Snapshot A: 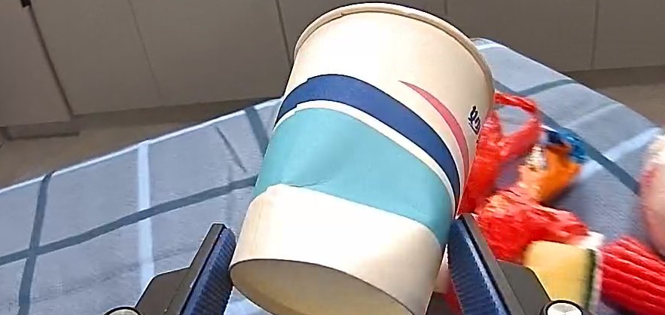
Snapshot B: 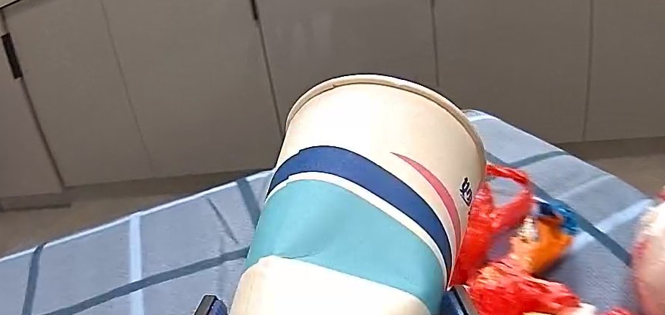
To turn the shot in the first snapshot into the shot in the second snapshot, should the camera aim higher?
Yes
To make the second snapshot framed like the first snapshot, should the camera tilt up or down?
Down
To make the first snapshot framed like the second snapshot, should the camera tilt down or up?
Up
